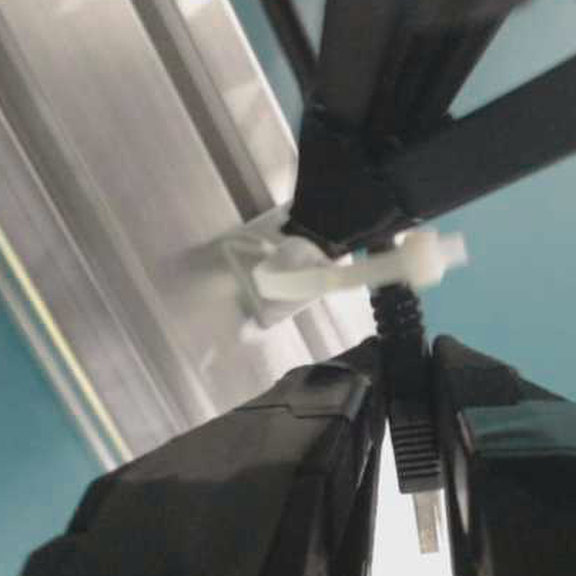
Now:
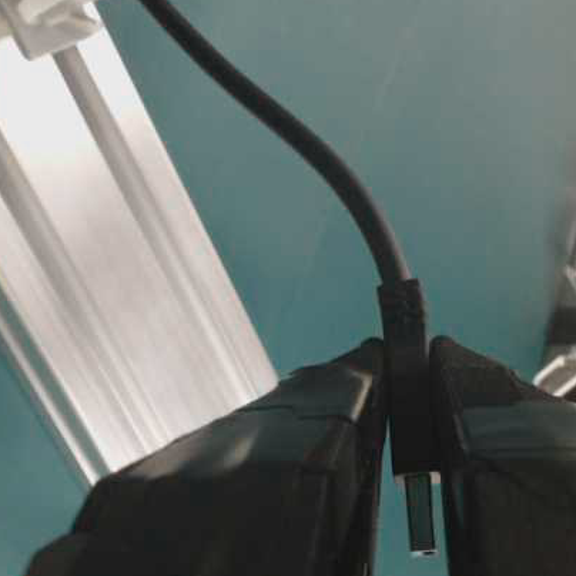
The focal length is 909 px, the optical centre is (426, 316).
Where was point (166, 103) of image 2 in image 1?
hidden
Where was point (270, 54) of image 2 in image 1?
[535, 234]
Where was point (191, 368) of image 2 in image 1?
out of view
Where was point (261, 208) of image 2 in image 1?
hidden
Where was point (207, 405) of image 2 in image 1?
out of view
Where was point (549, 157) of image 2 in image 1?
out of view
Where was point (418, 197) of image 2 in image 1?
out of view
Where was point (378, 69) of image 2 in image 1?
out of view
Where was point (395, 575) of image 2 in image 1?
out of view
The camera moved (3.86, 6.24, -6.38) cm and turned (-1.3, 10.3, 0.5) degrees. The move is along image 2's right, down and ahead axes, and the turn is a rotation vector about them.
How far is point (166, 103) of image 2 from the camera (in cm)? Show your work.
Match in image 1: hidden, so can't triangulate
Depth by eye ≈ 28.8 cm
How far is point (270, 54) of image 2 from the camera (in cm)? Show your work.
Match in image 1: (535, 234)
Lens distortion: small
With the camera's turn undone = (535, 234) rotated by (1.3, -10.3, -0.5) degrees = (370, 213)
Disparity in y = 213 − 54 = 159 px
Pixels from centre = 213 − 316 = -103 px
Depth = (focal length × move down − pixels from centre × move ahead) / disparity = (909 × 6.24 − (-103) × (-6.38)) / 159 = (5672.16 − 657.14) / 159 = 5015.02 / 159 = 31.5 cm
